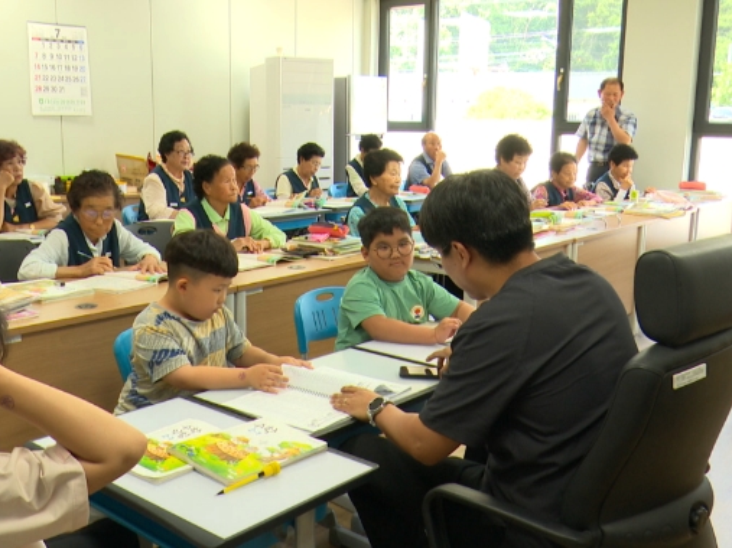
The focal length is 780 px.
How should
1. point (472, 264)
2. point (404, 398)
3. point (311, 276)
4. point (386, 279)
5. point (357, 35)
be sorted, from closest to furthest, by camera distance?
point (472, 264), point (404, 398), point (386, 279), point (311, 276), point (357, 35)

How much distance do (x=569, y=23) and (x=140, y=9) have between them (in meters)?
4.25

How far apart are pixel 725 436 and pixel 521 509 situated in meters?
2.52

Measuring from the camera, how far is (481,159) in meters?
9.09

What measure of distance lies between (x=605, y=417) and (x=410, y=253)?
4.53 feet

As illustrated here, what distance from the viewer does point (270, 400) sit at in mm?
1980

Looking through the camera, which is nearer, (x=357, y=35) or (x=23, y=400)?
(x=23, y=400)

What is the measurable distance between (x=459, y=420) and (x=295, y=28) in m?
7.85

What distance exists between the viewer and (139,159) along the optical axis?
22.9 feet

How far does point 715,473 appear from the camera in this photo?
3.23 metres

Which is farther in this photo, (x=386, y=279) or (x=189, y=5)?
(x=189, y=5)

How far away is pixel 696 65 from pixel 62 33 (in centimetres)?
572

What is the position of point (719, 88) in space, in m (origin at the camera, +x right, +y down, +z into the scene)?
(3.27, -1.72, 7.38)

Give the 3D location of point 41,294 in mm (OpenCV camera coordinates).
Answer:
(-1236, 80, 2935)

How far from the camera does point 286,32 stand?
8644mm

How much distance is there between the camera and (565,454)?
4.93 ft

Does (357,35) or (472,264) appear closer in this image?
(472,264)

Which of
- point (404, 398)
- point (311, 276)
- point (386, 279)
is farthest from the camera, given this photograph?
point (311, 276)

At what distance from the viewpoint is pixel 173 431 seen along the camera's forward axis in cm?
172

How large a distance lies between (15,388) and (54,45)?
6.37 metres

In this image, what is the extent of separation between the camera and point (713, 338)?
57.1 inches

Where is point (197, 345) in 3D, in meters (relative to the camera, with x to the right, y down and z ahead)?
(-0.49, 0.21, 2.24)

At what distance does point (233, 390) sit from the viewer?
2.07 m
